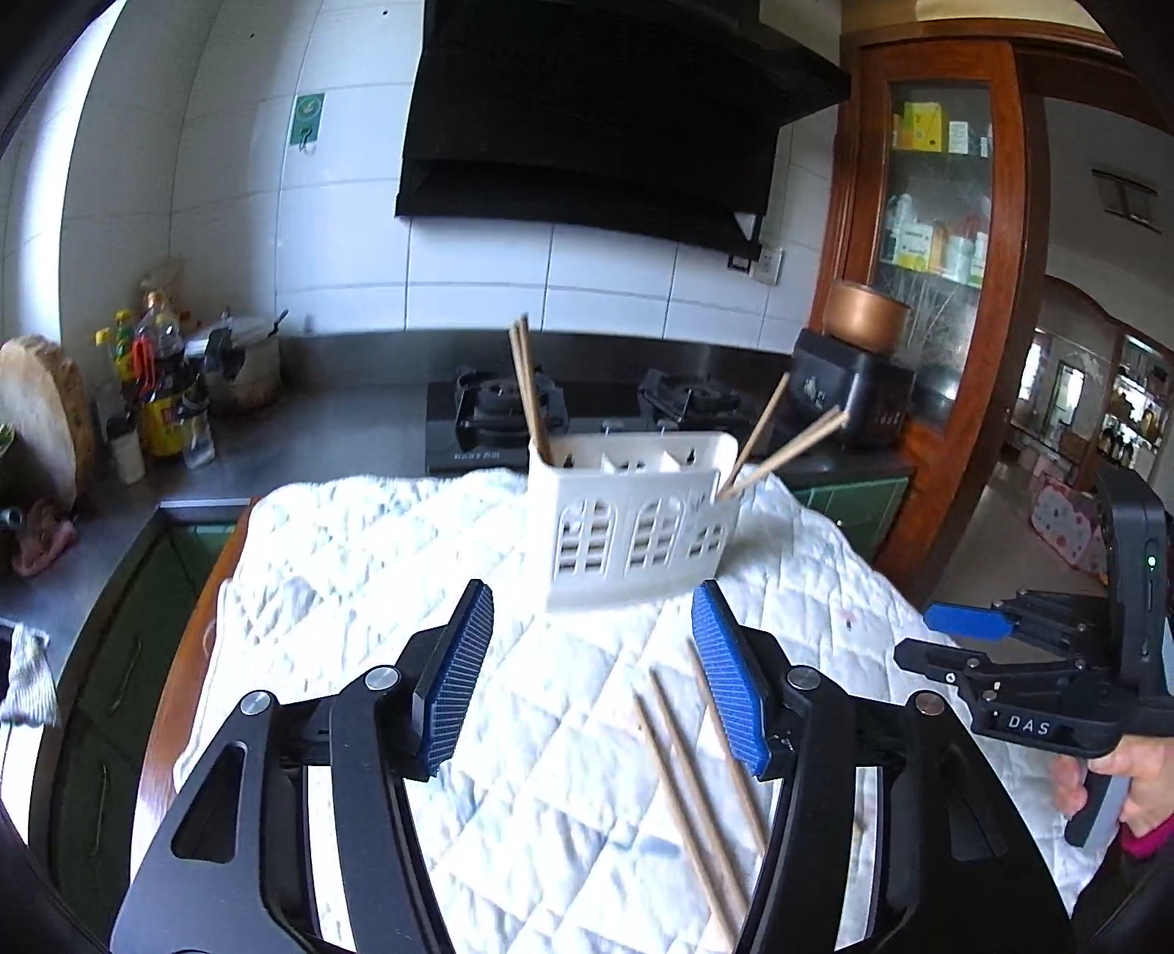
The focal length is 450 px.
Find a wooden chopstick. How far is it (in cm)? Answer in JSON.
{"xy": [646, 726], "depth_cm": 28.9}
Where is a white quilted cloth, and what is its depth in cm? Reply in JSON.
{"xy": [548, 833], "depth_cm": 21.0}
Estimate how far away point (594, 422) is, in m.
0.876
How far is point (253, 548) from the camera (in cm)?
38.8
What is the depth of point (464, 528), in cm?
48.3
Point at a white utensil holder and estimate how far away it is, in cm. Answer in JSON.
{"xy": [625, 521], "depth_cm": 36.0}
